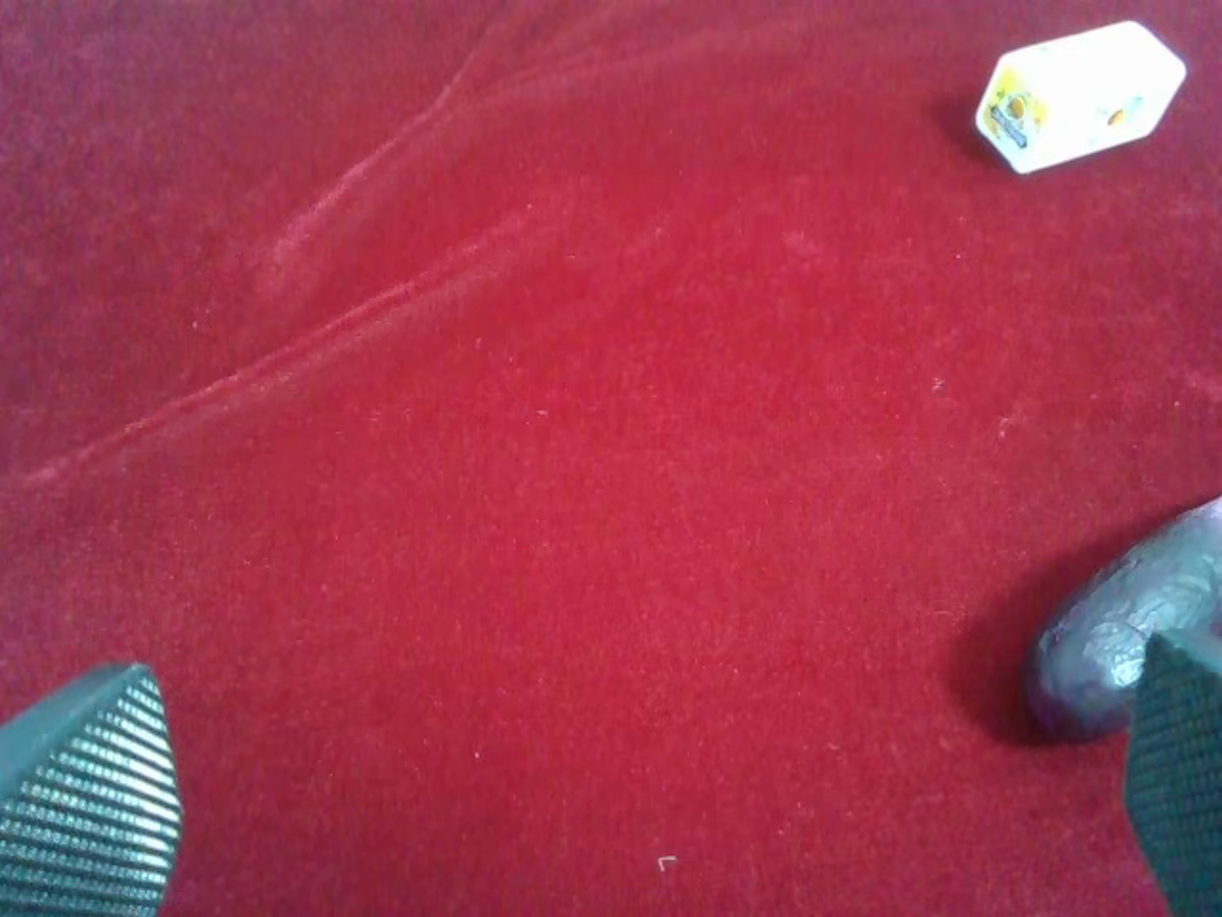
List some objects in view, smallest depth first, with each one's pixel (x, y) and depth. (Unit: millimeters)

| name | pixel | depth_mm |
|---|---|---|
| dark purple eggplant | [1085, 665] | 369 |
| white yellow box | [1074, 96] | 518 |

